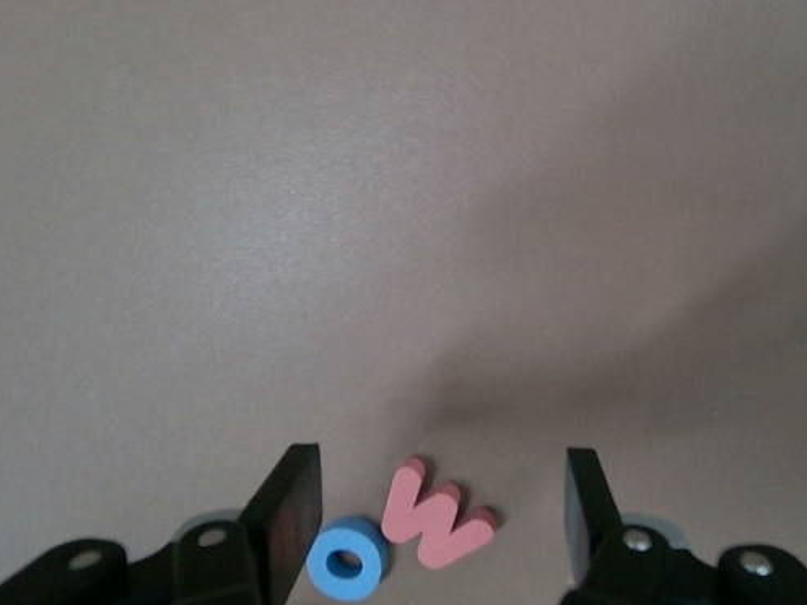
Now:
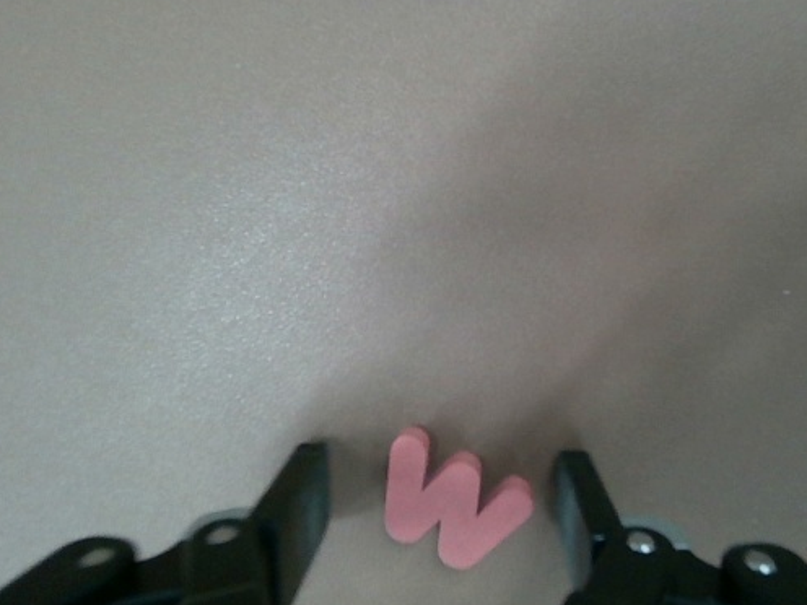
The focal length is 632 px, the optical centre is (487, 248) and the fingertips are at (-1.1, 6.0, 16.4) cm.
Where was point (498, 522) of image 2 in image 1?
[466, 541]
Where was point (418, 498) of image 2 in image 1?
[409, 513]
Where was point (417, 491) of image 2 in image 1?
[409, 508]
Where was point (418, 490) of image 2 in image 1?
[410, 507]
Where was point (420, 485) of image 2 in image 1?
[412, 504]
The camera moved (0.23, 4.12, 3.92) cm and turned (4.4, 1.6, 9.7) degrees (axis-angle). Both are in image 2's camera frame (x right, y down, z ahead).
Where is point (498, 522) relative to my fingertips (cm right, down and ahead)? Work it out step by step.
In image 1: (466, 541)
Lens distortion: small
With the camera's turn undone = (466, 541) rotated by (-4.4, -1.6, -9.7) degrees = (503, 603)
Parallax in y = 603 - 522 = 81 px
Pixels from centre = 603 - 248 = 355 px
Depth = (focal length · move down - pixels from centre · move ahead) / parallax = (632 · 4.12 - 355 · 3.92) / 81 = (2603.84 - 1391.6) / 81 = 1212.24 / 81 = 15.0 cm
Right of the camera = (x - centre x) · depth / focal length = (498 - 487) · 15.0 / 632 = 0.3 cm
Down from the camera = (y - centre y) · depth / focal length = (522 - 248) · 15.0 / 632 = 6.5 cm
From the fingertips = (right, down, depth) - fingertips = (0.3, 6.5, 15.0) - (-1.1, 6.0, 16.4) = (1.4, 0.5, -1.4) cm
Is that point where the fingertips would close? yes
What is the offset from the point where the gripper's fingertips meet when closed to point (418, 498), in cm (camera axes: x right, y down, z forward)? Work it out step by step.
In image 1: (409, 513)
Lens distortion: small
With the camera's turn undone = (409, 513) rotated by (-4.4, -1.6, -9.7) degrees = (440, 584)
Parallax in y = 584 - 498 = 86 px
Pixels from centre = 584 - 248 = 336 px
Depth = (focal length · move down - pixels from centre · move ahead) / parallax = (632 · 4.12 - 336 · 3.92) / 86 = (2603.84 - 1317.12) / 86 = 1286.72 / 86 = 15.0 cm
Right of the camera = (x - centre x) · depth / focal length = (418 - 487) · 15.0 / 632 = -1.6 cm
Down from the camera = (y - centre y) · depth / focal length = (498 - 248) · 15.0 / 632 = 5.9 cm
From the fingertips = (right, down, depth) - fingertips = (-1.6, 5.9, 15.0) - (-1.1, 6.0, 16.4) = (-0.5, -0.1, -1.4) cm
Is that point where the fingertips would close? yes
